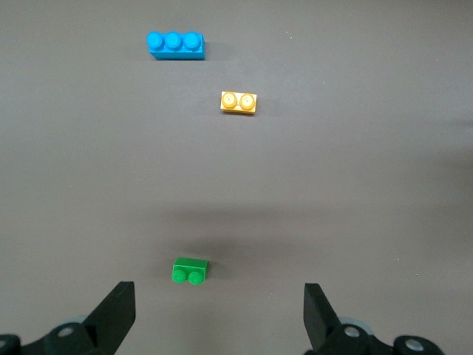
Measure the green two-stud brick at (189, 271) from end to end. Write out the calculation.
Actual size ≈ 6.3 cm
Endpoints: (173, 269), (206, 273)
Apparent size = √((206 - 173)² + (273 - 269)²) = 33 px
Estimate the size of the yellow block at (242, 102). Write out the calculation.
Actual size ≈ 6.1 cm
Endpoints: (221, 101), (256, 104)
Apparent size = √((256 - 221)² + (104 - 101)²) = 35 px
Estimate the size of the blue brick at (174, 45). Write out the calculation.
Actual size ≈ 9.3 cm
Endpoints: (148, 45), (204, 45)
Apparent size = 204 - 148 = 56 px
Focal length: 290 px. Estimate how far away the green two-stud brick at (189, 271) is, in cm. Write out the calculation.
Depth = focal length · actual size / apparent size = 290 · 6.3 / 33 = 55.4 cm
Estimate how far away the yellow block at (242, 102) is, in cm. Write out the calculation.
Depth = focal length · actual size / apparent size = 290 · 6.1 / 35 = 50.5 cm
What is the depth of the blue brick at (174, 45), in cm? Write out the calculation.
Depth = focal length · actual size / apparent size = 290 · 9.3 / 56 = 48.2 cm
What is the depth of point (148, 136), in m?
0.550
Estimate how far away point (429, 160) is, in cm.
55.5
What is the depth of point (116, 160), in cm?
55.6
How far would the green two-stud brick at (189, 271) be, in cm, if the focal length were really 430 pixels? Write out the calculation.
Depth = focal length · actual size / apparent size = 430 · 6.3 / 33 = 82.1 cm
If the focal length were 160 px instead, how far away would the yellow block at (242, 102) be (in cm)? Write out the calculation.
Depth = focal length · actual size / apparent size = 160 · 6.1 / 35 = 27.9 cm
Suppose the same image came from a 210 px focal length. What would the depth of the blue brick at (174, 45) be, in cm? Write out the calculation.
Depth = focal length · actual size / apparent size = 210 · 9.3 / 56 = 34.9 cm
